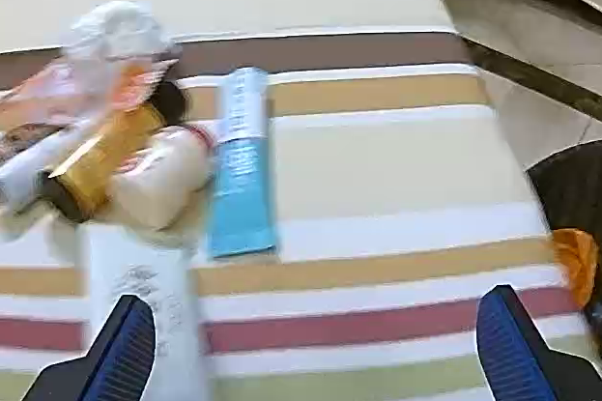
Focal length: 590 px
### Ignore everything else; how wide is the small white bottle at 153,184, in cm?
Close to 2.3 centimetres.

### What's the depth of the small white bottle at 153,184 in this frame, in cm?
Estimated at 19.1 centimetres.

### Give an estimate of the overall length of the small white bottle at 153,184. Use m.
It's 0.041 metres long.

